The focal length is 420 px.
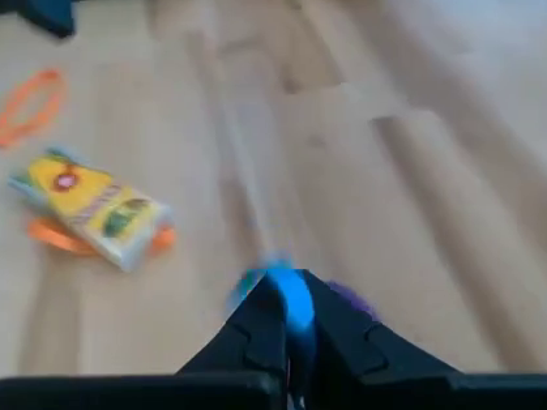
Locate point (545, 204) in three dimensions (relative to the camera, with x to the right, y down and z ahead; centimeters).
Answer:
(15.0, 0.0, 23.8)

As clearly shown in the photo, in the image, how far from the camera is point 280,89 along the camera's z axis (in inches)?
11.85

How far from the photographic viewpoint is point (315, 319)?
0.08 meters

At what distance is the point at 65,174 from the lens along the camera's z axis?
237 mm

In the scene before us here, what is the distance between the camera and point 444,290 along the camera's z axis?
208 mm

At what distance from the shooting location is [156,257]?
0.22 metres

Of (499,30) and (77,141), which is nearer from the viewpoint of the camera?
(77,141)

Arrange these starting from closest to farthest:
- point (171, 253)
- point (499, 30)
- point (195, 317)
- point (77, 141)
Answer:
point (195, 317) → point (171, 253) → point (77, 141) → point (499, 30)

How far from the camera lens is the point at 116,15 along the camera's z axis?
1.202ft

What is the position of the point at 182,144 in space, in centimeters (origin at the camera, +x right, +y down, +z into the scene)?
(-5.9, -3.9, 27.1)

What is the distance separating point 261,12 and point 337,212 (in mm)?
215

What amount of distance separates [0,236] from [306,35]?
0.26 m

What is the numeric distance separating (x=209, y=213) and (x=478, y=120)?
0.18m

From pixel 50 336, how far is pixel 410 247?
18.5 centimetres

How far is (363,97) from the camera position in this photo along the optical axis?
29.4cm

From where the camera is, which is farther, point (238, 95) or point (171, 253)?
point (238, 95)

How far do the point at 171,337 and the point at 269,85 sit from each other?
189 mm

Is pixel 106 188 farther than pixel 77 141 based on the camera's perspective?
No

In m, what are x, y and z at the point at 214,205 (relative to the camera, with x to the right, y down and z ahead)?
(-0.034, 0.000, 0.241)

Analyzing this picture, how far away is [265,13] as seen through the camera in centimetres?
36.0

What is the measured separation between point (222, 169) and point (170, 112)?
0.214 ft

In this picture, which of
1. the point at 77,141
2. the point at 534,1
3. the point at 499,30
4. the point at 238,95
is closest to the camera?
the point at 77,141

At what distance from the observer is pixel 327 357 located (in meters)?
0.07
